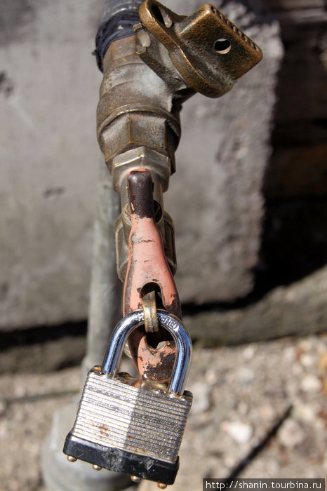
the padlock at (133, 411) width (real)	0.041 m.
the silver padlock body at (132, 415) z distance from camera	0.291 m.
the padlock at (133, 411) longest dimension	0.063 m.
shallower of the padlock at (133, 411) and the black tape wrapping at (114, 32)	The padlock.
